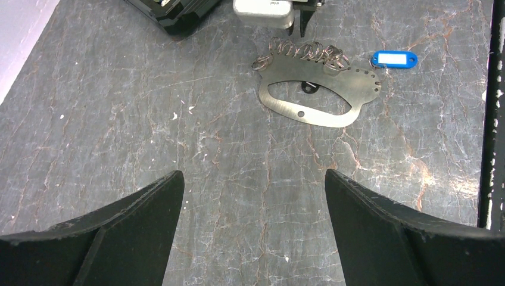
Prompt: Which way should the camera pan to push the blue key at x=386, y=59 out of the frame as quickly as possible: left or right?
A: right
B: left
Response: B

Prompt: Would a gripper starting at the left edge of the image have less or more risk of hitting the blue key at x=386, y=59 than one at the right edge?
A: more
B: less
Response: B

